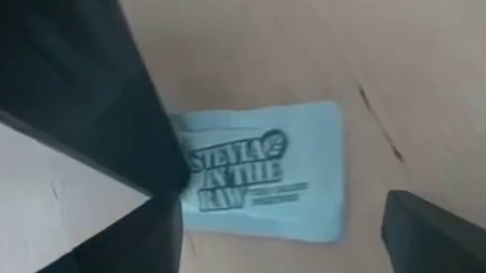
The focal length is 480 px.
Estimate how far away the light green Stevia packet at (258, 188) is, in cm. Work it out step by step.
Physical span ~ 3.4 cm
Endpoints: (256, 108), (260, 236)
Span in the image = sqrt((260 - 256)**2 + (236 - 108)**2) = 128 px
Distance from the camera = focal length * physical span / span in the image = 480 * 3.4 / 128 = 12.8 cm
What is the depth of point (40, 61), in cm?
10.7
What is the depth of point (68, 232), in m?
0.167
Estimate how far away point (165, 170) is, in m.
0.132
